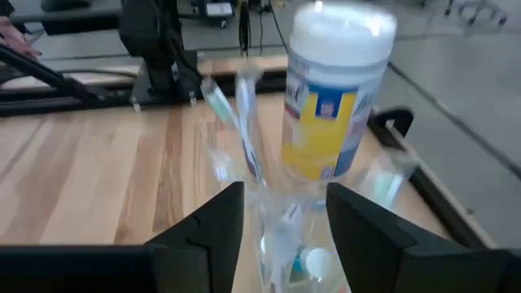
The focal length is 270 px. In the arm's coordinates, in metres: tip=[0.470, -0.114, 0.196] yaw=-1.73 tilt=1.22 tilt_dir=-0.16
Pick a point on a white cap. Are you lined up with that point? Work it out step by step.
White cap: pixel (344, 32)
Spot straight below the gripper: below the picture
Gap right in the picture ≈ 0.067 m
Gap up in the picture ≈ 0.182 m
Picture right, in the arm's axes = (cos(yaw), sin(yaw)) = (cos(-1.73), sin(-1.73)) = (-0.159, -0.987)
Picture up, in the arm's axes = (-sin(yaw), cos(yaw)) = (0.987, -0.159)
Move = gap right · picture right + gap up · picture up = 0.067 · (-0.159, -0.987) + 0.182 · (0.987, -0.159) = (0.169, -0.095) m
Goal = tip + move = (0.470, -0.114) + (0.169, -0.095) = (0.639, -0.209) m
Length of the move = √(0.169² + (-0.095)²) = 0.194 m
Lined up (within 0.02 m)? 0.194 ≥ 0.02, so no
